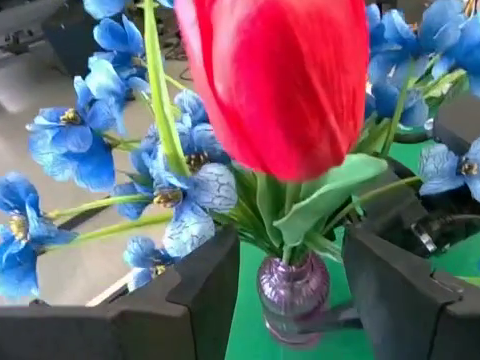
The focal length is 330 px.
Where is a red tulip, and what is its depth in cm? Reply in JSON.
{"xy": [276, 81], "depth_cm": 5.4}
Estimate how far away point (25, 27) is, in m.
2.05
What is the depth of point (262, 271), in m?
0.25
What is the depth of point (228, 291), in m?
0.09
